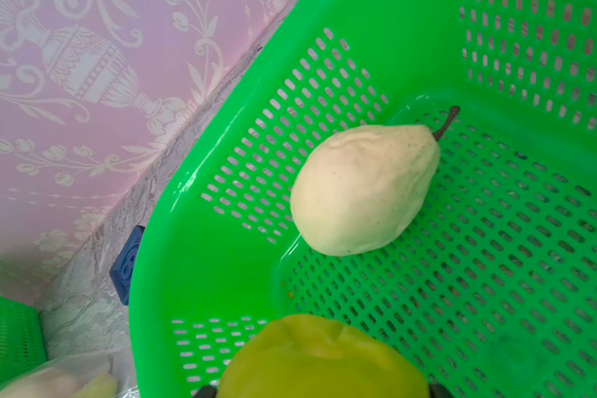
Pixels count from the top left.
Q1. Can I get the width of the pale pear at pixel column 360, row 188?
A1. 8 cm

Q2. I'm trying to figure out if the yellow-green pear at pixel column 306, row 362 or the pale pear at pixel column 360, row 188 is closer to the camera. Which?
A2. The yellow-green pear

Q3. What's the 3D distance the yellow-green pear at pixel column 306, row 362 to the pale pear at pixel column 360, row 188?
A3. 10 cm

